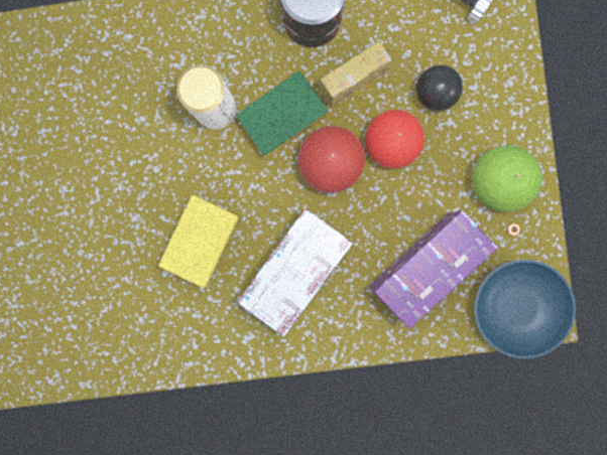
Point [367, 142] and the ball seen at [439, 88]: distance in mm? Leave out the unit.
105
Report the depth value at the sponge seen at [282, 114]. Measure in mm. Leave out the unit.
858
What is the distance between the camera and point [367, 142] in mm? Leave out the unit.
852
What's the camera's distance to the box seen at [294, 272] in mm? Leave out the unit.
827
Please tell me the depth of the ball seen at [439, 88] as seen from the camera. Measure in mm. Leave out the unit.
838
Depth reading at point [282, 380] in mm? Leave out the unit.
1767
